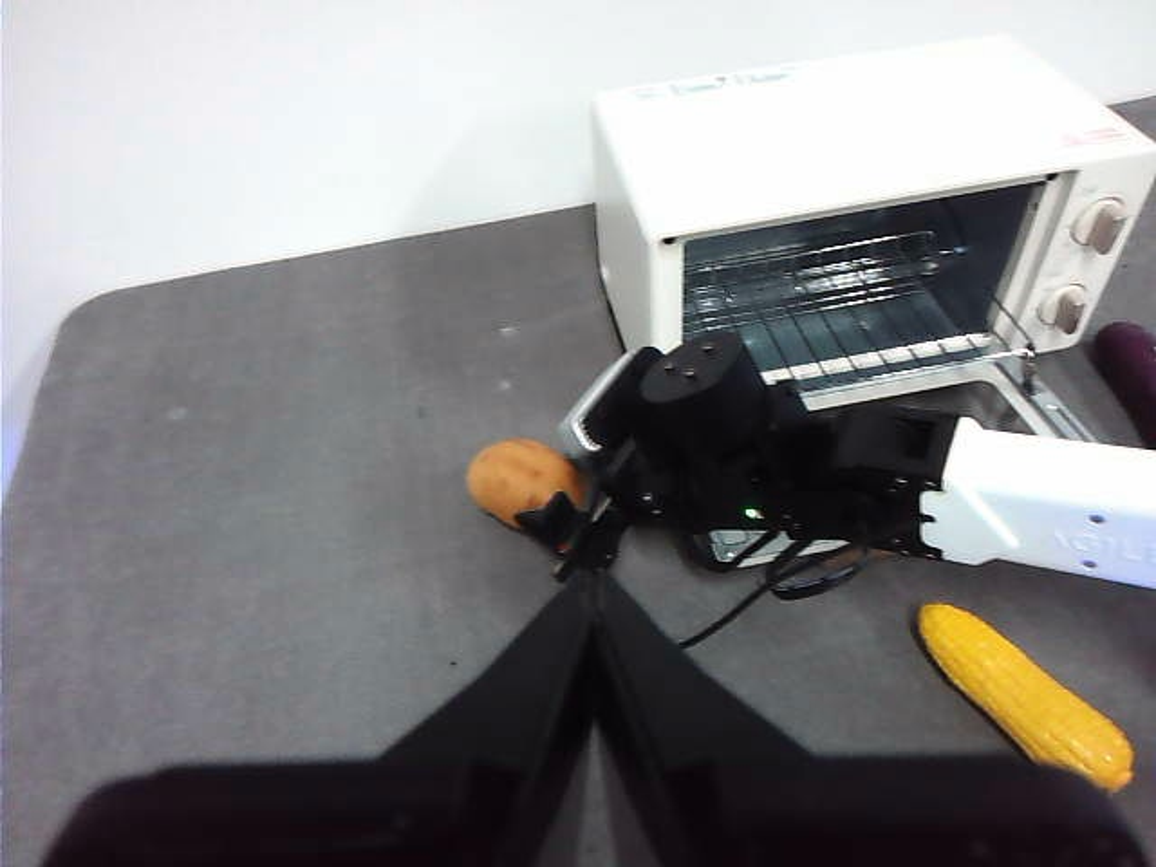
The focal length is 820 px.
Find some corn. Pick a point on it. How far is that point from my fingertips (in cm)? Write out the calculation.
Where the fingertips would meet: at (598, 632), depth: about 12.3 cm
Corn: at (1041, 714), depth: about 46.2 cm
Ahead = object depth - fingertip depth = 46.2 - 12.3 = 33.9 cm
Right of the fingertips: about 25.1 cm
Down from the fingertips: about 12.7 cm
Distance = sqrt(ahead^2 + right^2 + down^2) = sqrt(33.9^2 + 25.1^2 + 12.7^2) = 44.1 cm
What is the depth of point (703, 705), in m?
0.087
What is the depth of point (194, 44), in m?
0.718
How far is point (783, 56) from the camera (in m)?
0.857
